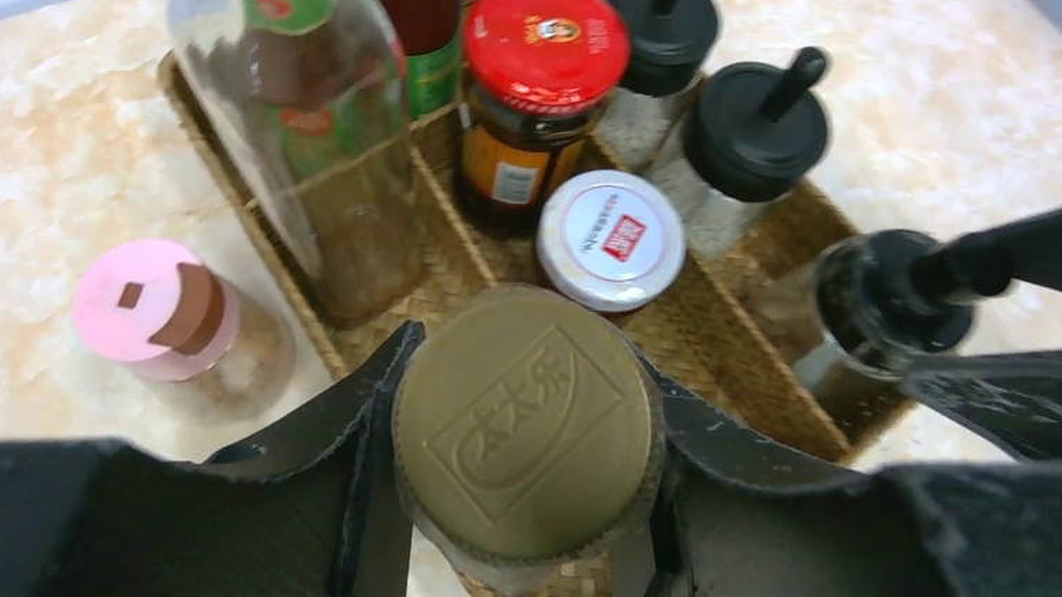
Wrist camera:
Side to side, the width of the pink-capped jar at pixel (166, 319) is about 4.4cm.
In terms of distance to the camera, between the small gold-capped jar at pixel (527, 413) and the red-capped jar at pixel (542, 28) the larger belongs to the red-capped jar.
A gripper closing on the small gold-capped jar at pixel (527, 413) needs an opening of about 3.7cm.
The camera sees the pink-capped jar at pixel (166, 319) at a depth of 21.2cm.
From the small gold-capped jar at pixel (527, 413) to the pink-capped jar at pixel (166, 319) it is 17.9cm.
